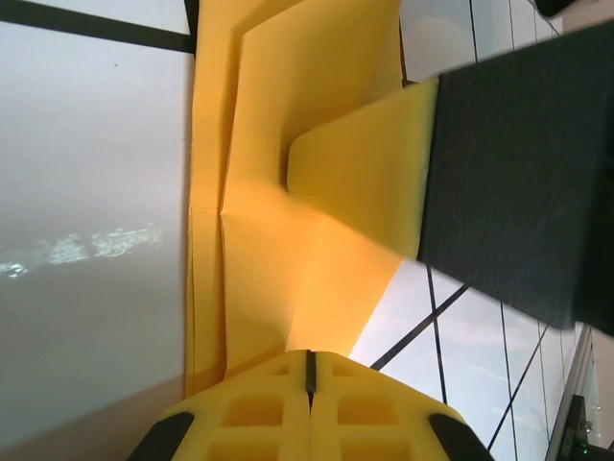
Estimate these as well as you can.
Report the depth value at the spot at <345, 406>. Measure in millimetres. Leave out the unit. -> 69
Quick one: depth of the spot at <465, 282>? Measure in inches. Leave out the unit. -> 2.9
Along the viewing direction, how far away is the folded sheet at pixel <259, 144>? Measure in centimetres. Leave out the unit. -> 9.3
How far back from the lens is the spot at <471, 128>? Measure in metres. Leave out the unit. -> 0.070
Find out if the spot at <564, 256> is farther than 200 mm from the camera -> No.
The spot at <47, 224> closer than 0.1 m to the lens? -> Yes.
